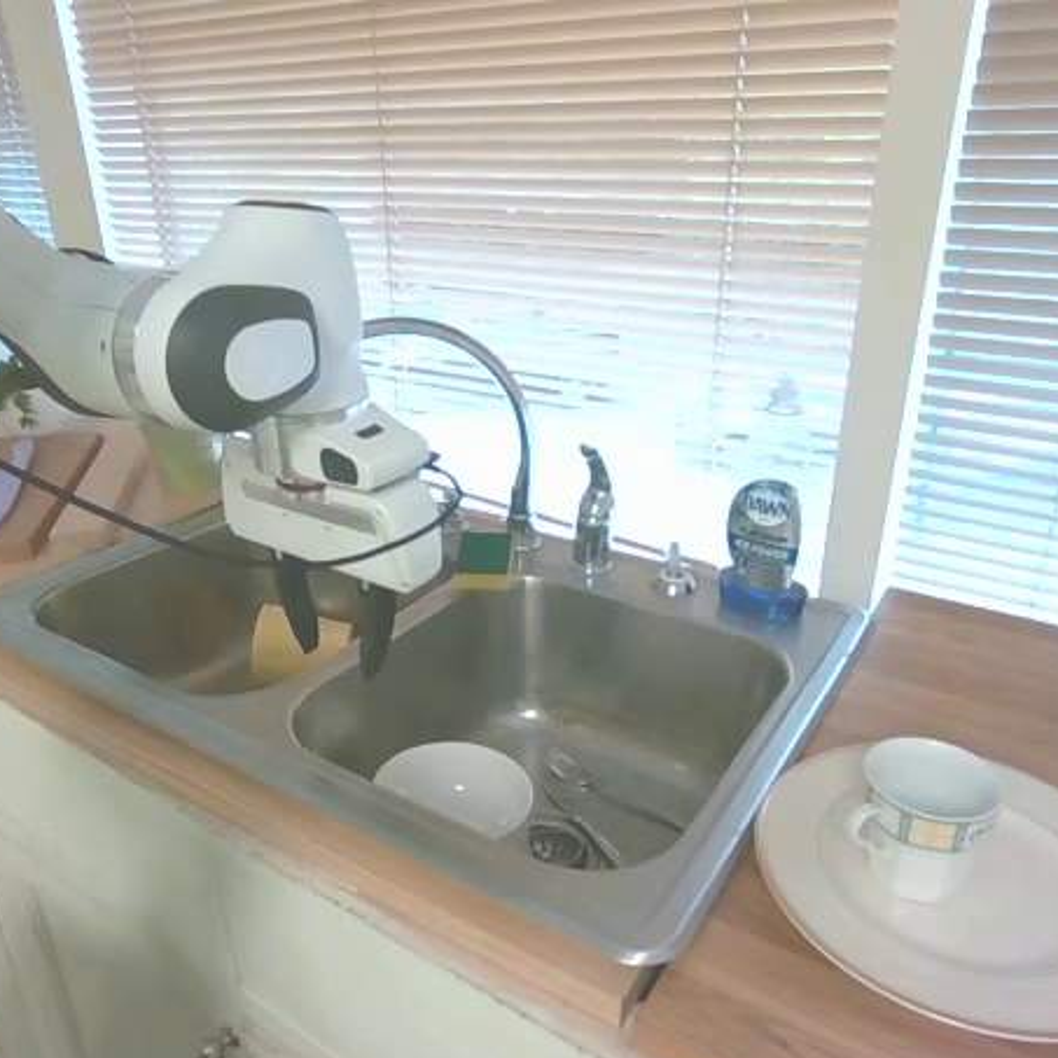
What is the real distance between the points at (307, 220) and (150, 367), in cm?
13.8
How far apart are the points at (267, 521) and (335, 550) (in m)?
0.075
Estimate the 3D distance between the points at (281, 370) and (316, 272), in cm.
7.5
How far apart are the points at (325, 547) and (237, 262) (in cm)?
21.4
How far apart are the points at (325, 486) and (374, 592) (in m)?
0.091
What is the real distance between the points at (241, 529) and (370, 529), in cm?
15.0
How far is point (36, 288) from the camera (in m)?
0.540
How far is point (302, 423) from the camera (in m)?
0.612
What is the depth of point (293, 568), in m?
0.729
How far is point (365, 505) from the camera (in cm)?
61.4
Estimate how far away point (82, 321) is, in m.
0.546
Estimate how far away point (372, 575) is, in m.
0.651
